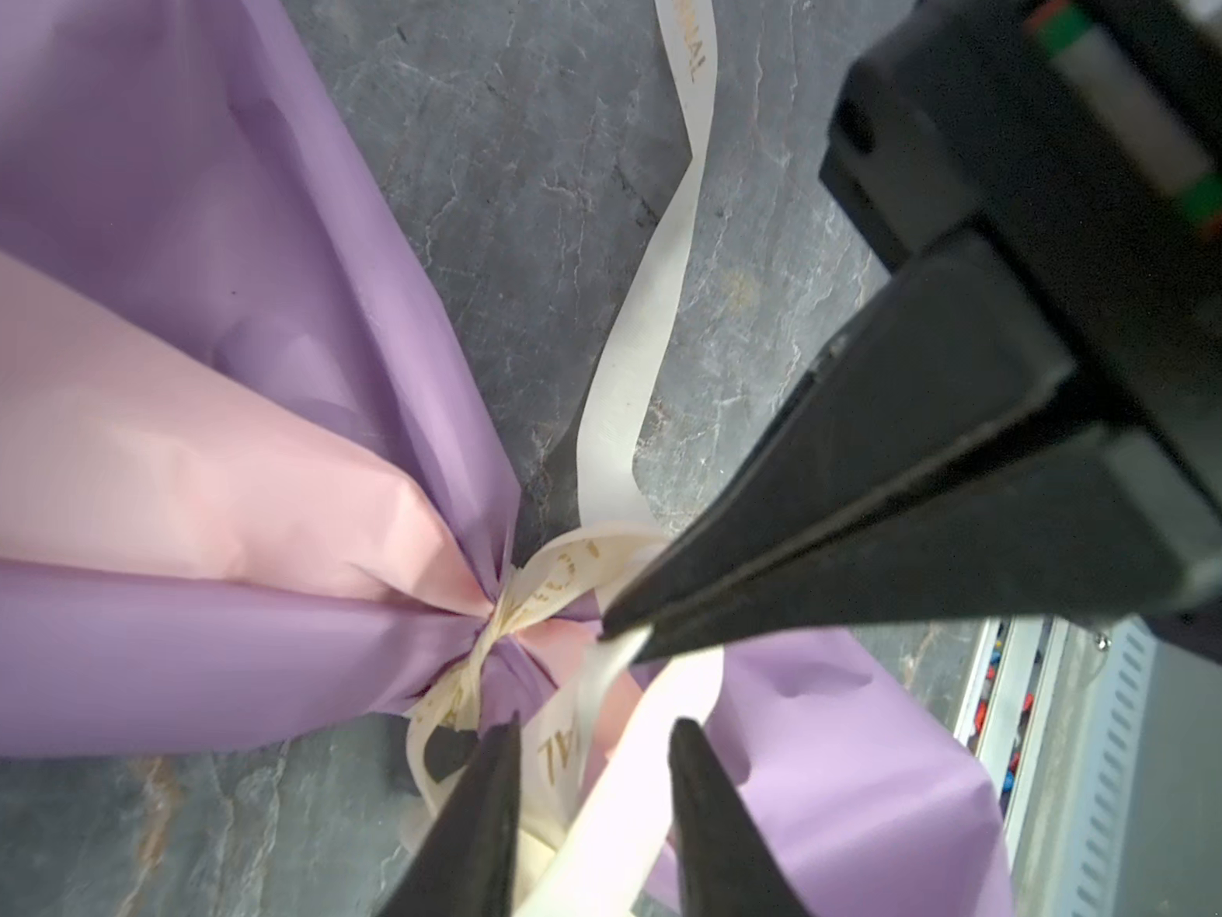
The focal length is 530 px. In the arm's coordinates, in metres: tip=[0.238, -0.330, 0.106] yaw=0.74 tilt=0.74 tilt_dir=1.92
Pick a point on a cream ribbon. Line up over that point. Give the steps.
Cream ribbon: at (635, 385)
Spot straight below the gripper: (572, 753)
Error right in the image ≈ 0.055 m
Error up in the image ≈ 0.100 m
Image right, in the arm's axes = (cos(yaw), sin(yaw)) = (cos(0.74), sin(0.74)) = (0.738, 0.674)
Image up, in the arm's axes = (-sin(yaw), cos(yaw)) = (-0.674, 0.738)
Move = error right * image right + error up * image up = 0.055 * (0.738, 0.674) + 0.100 * (-0.674, 0.738) = (-0.027, 0.111) m
New position = tip + move = (0.238, -0.330) + (-0.027, 0.111) = (0.211, -0.219) m
Length of the move = sqrt((-0.027)^2 + 0.111^2) = 0.114 m
Already lined up (within 0.02 m)? 0.114 >= 0.02, so no
